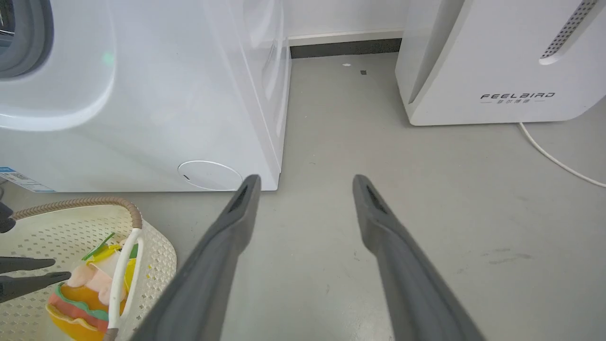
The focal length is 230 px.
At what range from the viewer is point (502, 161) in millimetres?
485

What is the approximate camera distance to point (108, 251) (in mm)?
379

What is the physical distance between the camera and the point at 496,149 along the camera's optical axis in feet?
1.649

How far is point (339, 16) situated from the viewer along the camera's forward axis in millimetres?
678

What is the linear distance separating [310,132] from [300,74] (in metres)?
0.263

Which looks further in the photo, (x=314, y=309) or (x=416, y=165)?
(x=416, y=165)

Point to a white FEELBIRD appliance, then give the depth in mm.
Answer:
(497, 57), 377 mm

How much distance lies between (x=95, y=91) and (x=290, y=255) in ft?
1.247

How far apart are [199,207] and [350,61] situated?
2.033 ft

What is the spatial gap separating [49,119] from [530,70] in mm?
786

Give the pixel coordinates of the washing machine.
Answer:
(142, 94)

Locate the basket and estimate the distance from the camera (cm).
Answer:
[156, 246], 36.1 cm

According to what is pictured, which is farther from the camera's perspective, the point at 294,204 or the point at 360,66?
the point at 360,66

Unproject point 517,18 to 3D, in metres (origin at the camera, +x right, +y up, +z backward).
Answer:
(0.314, 0.219, -0.320)

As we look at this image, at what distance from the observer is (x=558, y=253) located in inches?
14.80

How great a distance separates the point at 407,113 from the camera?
552mm

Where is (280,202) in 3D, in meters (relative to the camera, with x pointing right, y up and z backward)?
(-0.044, -0.071, -0.488)

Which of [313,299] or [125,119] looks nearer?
[125,119]

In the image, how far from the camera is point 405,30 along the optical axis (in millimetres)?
532

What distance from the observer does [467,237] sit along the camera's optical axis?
0.411m

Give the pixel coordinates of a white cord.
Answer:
(554, 159)
